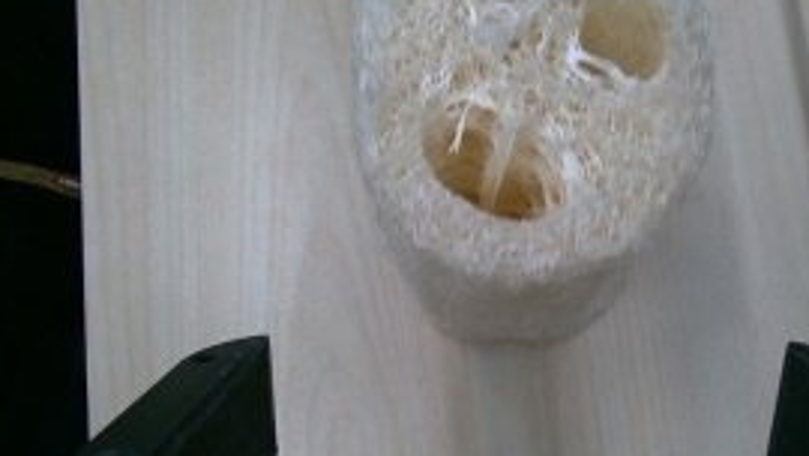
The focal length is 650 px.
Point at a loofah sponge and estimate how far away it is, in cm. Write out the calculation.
Location: (534, 64)
Opposite edges: (361, 153), (702, 153)
Span in the image = 702 - 361 = 341 px
Real span ≈ 5.4 cm
Distance = focal length · real span / span in the image = 650 · 5.4 / 341 = 10.3 cm
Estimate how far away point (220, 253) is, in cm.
18.2
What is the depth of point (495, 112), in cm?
10.1
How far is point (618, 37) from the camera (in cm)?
10.3
